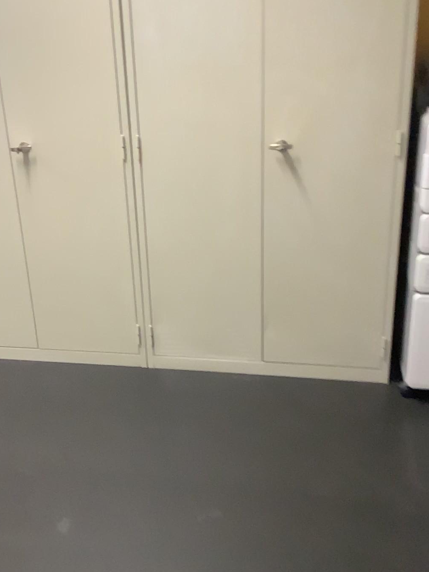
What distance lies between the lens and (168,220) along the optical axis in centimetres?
266

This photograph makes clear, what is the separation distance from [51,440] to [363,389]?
4.02 feet

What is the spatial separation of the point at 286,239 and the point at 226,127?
0.48 meters

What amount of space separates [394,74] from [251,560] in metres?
1.65

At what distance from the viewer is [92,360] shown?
2.96 meters

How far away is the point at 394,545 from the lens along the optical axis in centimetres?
192

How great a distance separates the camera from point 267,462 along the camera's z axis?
89.2 inches

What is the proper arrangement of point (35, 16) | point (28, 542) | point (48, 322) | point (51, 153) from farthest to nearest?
1. point (48, 322)
2. point (51, 153)
3. point (35, 16)
4. point (28, 542)

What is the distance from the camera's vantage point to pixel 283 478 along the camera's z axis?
2.19 m

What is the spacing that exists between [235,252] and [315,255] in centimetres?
31

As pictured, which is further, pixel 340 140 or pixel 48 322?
pixel 48 322

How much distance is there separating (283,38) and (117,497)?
163 centimetres

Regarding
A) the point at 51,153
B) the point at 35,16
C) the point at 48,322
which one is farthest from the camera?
the point at 48,322

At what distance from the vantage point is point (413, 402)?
8.57 ft

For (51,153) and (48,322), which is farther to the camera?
(48,322)

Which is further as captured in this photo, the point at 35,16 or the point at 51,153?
the point at 51,153

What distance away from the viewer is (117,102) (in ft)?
8.22

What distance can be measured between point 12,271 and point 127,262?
52 cm

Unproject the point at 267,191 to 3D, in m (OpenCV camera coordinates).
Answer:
(0.20, -0.36, 2.55)

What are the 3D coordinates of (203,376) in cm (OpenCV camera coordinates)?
(-5, 38, 284)

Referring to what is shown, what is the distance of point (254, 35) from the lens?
7.69ft

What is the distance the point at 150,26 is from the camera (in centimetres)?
238

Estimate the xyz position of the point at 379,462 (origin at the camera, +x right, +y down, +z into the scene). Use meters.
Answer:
(0.54, 0.58, 2.26)
